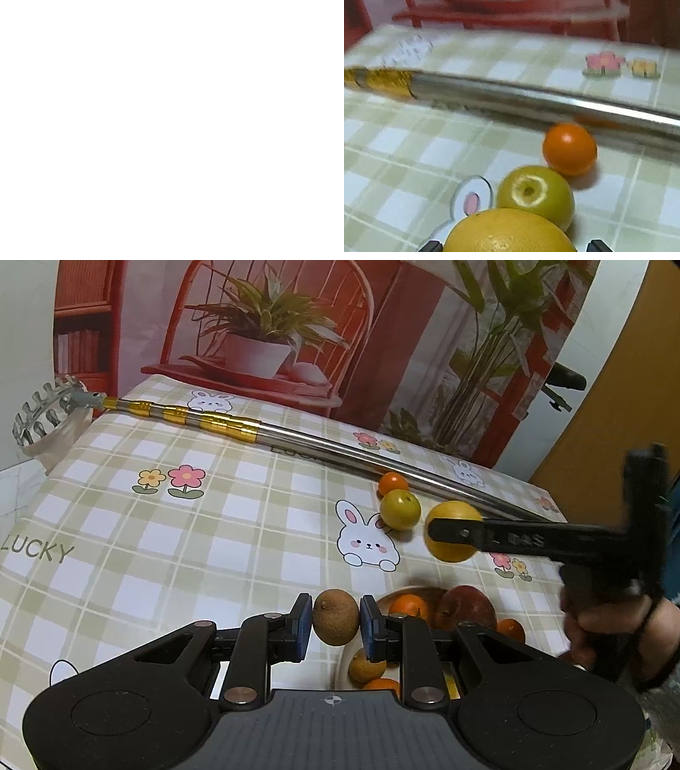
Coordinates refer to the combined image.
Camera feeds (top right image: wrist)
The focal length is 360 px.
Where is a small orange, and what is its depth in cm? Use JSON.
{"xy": [570, 149], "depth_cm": 24.1}
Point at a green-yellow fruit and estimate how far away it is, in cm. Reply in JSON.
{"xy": [535, 194], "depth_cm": 20.4}
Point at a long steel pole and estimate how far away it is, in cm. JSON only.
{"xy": [628, 112], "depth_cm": 25.6}
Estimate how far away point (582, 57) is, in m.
0.371
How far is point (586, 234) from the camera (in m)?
0.226
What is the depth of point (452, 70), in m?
0.395
